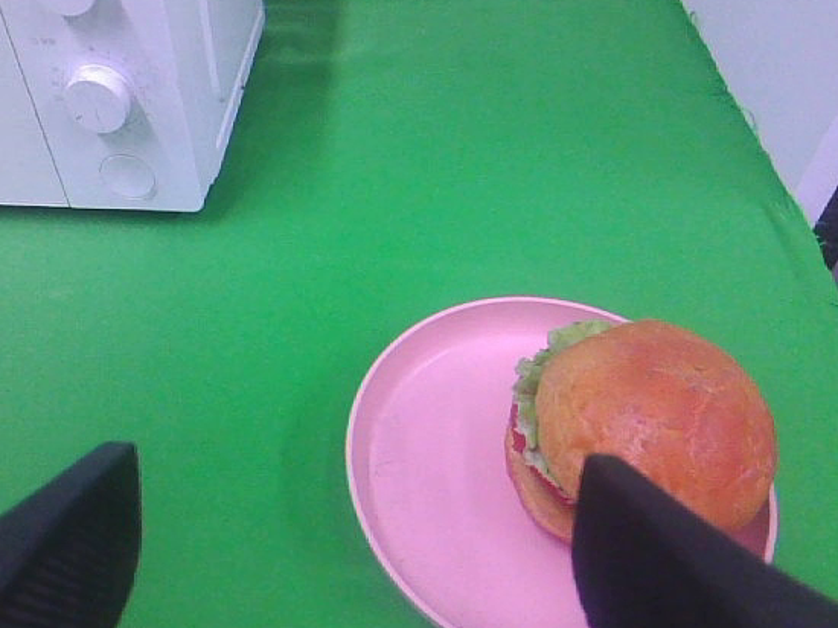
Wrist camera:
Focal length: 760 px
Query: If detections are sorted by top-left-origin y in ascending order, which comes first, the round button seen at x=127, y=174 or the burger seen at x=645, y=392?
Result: the round button
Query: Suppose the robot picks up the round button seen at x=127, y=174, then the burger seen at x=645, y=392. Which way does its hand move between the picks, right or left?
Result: right
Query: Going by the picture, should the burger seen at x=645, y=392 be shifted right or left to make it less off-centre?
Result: left
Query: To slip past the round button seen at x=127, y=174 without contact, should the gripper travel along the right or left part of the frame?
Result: right
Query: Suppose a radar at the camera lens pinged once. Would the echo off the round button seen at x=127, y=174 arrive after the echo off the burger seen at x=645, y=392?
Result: yes
